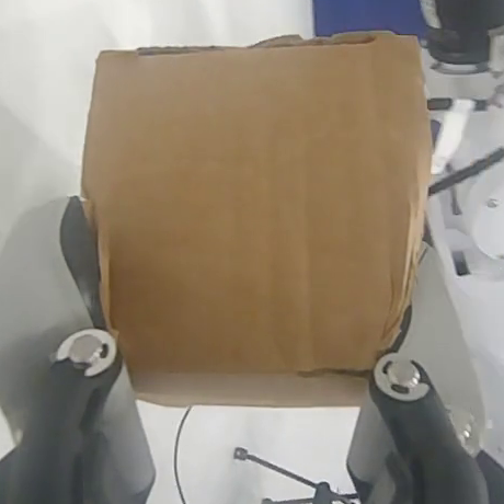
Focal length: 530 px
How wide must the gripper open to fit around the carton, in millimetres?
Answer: 74 mm.
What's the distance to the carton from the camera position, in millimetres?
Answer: 113 mm.
